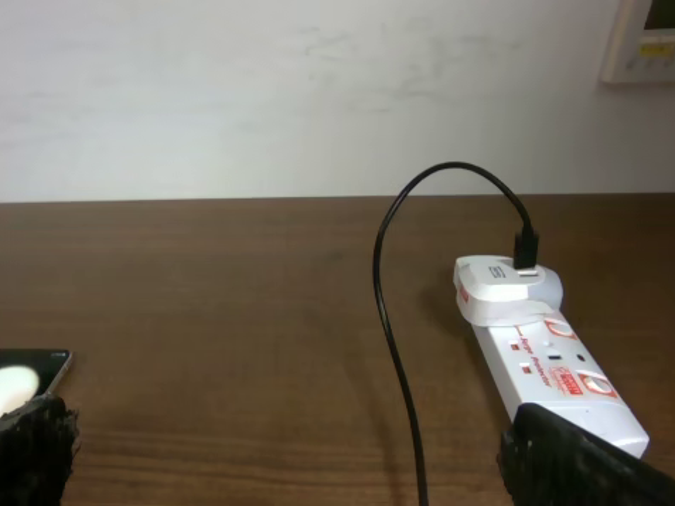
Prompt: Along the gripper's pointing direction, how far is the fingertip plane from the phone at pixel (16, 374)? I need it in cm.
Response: 20.1 centimeters

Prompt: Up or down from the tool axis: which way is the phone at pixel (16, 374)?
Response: Down

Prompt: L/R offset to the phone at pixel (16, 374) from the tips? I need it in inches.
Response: Left 8.2 inches

